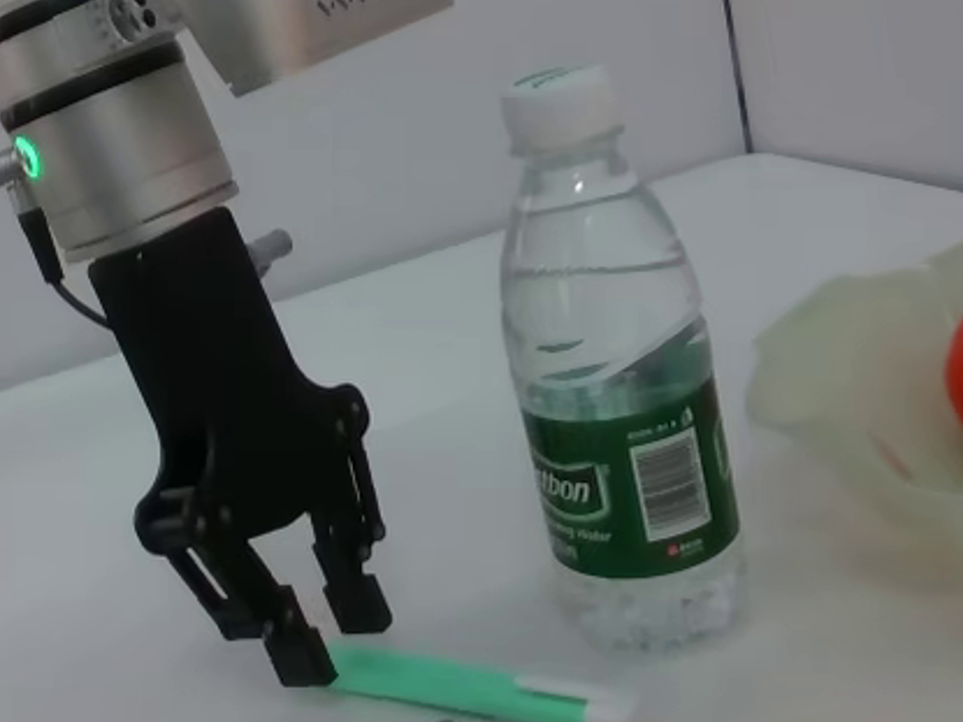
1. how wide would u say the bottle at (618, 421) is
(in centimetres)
6 centimetres
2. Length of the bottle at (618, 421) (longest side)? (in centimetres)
18 centimetres
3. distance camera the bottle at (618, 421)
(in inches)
16 inches
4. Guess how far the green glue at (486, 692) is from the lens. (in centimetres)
43 centimetres
